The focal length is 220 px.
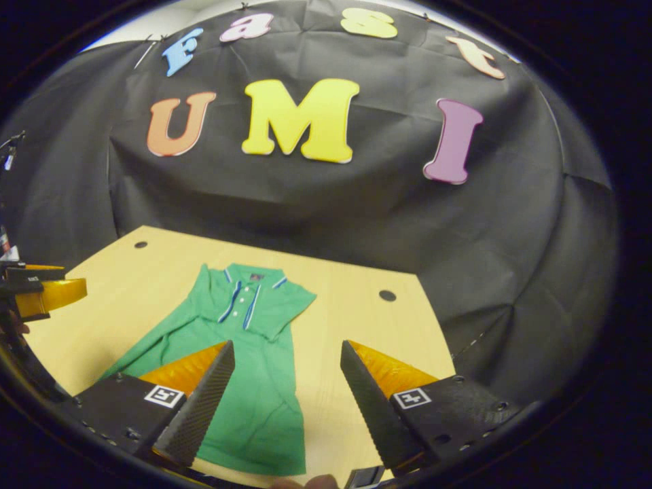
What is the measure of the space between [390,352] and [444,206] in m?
0.511

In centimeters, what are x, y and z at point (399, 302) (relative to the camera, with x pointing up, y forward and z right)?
(-18.7, 58.9, 21.8)

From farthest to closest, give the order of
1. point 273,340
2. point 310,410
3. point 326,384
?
1. point 273,340
2. point 326,384
3. point 310,410

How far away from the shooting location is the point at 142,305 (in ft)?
1.128

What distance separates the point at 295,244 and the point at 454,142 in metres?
0.669

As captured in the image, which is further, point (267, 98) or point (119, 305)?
point (267, 98)

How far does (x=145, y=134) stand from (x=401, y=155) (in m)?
0.970

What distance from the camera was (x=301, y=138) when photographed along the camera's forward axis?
57.4cm

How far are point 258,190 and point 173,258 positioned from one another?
37.4 centimetres

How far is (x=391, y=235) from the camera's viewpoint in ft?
2.315

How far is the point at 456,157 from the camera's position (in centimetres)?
52.3

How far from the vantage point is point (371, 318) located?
0.507 m

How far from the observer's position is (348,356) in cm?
12.6

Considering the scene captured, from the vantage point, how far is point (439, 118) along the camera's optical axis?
47.5 cm

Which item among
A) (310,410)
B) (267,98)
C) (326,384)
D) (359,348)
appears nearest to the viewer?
(359,348)

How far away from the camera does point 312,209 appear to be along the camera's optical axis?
2.247 ft

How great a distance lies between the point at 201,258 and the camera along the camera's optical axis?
23.54 inches

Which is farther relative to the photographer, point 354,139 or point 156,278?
point 354,139

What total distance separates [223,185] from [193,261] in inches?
12.38

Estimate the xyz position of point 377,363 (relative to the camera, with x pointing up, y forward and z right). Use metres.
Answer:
(-0.078, 0.108, 0.034)

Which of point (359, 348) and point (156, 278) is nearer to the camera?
point (359, 348)

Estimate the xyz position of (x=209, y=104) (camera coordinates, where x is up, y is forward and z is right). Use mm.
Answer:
(568, 523, -374)

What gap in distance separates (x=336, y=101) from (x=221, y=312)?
70.1 cm
